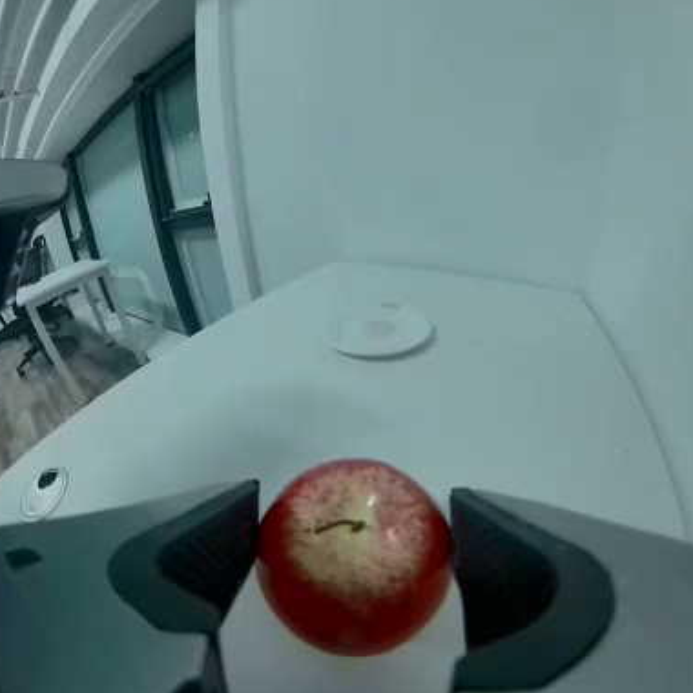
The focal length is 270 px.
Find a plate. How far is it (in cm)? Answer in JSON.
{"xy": [382, 332], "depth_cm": 36.8}
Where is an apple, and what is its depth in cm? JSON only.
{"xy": [358, 553], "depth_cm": 7.1}
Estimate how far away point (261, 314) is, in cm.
44.5
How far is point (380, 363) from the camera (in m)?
0.317
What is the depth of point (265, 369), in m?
0.317
